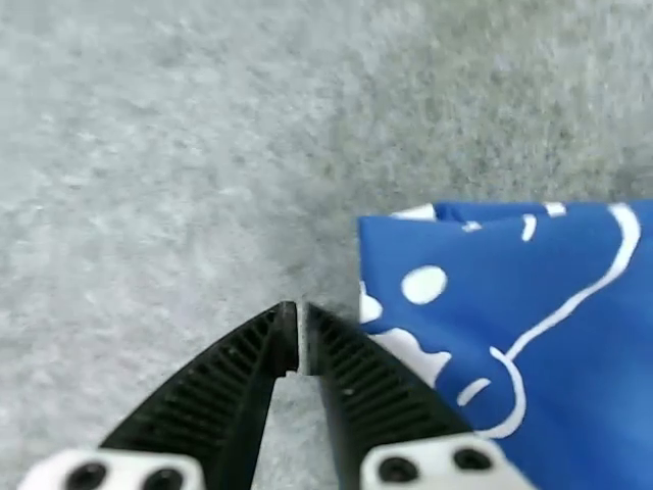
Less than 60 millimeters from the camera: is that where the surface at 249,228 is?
No.
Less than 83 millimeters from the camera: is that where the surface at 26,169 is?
No.
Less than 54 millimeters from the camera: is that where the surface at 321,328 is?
No.
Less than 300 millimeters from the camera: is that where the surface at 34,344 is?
Yes.
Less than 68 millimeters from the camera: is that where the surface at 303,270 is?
No.
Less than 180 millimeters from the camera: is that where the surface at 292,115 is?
Yes.
